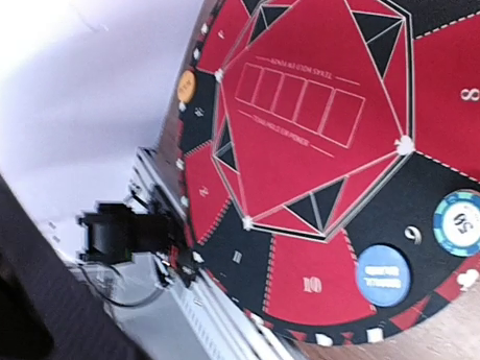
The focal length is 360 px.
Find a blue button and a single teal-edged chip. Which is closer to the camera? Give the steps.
Blue button: at (384, 276), depth: about 26.4 cm
Single teal-edged chip: at (464, 222), depth: about 19.7 cm
Depths: 19.7 < 26.4
Closer: single teal-edged chip
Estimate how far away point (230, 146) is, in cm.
42.1
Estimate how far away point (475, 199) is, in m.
0.191
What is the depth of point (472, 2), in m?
0.198
